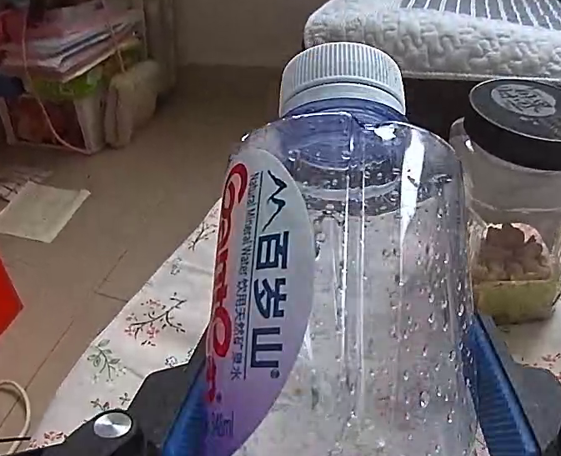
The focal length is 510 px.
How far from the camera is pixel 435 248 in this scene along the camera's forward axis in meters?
0.102

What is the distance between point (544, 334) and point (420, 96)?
14.01 inches

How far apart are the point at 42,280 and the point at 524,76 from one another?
2.638ft

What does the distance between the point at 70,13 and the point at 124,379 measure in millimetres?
888

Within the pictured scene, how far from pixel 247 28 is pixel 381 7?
26.82 inches

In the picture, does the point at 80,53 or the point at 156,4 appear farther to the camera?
the point at 156,4

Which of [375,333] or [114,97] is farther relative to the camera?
[114,97]

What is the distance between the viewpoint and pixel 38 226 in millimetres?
950

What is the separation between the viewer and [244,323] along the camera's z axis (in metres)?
0.096

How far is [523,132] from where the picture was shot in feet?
0.890

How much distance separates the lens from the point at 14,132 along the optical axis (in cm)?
121.8

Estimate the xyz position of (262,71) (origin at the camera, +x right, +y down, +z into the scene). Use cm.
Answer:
(-5.3, -40.2, 128.9)

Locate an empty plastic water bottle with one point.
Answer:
(353, 357)

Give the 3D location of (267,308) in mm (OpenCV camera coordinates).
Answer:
(-3, 15, 95)

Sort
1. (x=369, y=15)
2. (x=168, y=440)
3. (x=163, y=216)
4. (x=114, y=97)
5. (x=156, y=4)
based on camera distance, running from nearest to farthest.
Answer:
(x=168, y=440)
(x=369, y=15)
(x=163, y=216)
(x=114, y=97)
(x=156, y=4)

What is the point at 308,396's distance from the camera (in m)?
0.089

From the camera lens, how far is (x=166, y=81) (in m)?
1.291

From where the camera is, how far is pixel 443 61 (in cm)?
57.0
